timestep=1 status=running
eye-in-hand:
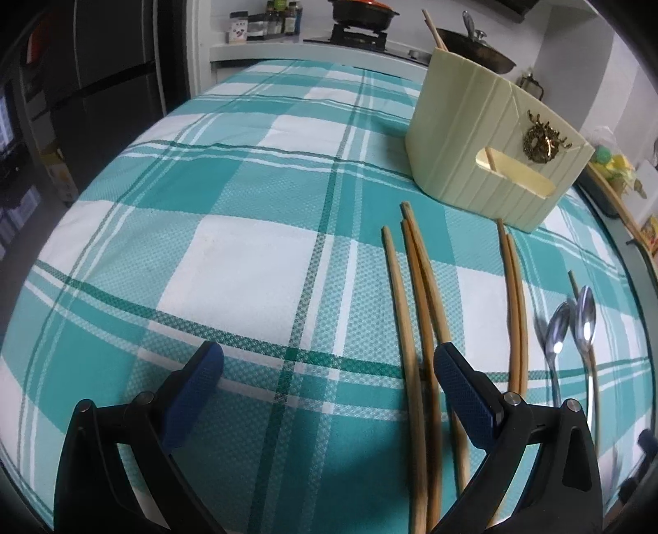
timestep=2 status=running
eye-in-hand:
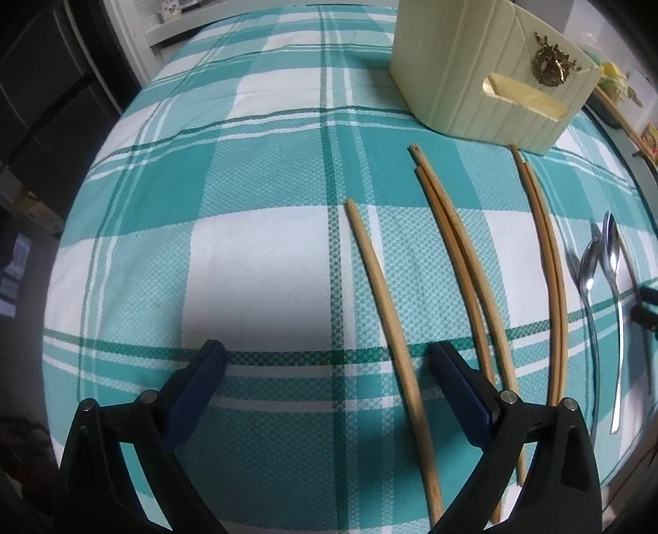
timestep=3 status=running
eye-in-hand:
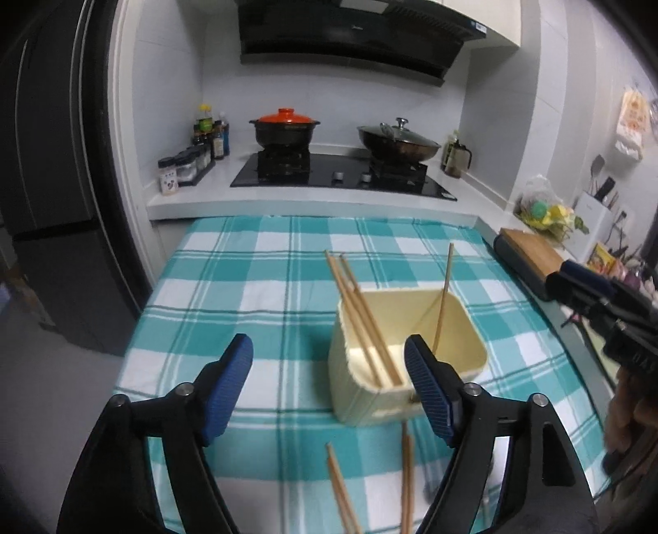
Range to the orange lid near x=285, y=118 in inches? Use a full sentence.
The picture puts the orange lid near x=285, y=118 at a depth of 28.8 in.
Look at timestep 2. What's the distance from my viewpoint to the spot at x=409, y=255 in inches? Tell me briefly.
The scene depth at the spot at x=409, y=255 is 5.0 in.
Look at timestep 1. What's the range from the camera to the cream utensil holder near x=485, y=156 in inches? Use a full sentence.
The depth of the cream utensil holder near x=485, y=156 is 6.2 in.
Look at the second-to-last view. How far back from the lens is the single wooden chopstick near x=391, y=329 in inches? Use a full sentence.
Relative to the camera, the single wooden chopstick near x=391, y=329 sits at a depth of 4.4 in.
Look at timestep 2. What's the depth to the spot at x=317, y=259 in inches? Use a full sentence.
The distance from the camera to the spot at x=317, y=259 is 5.0 in.
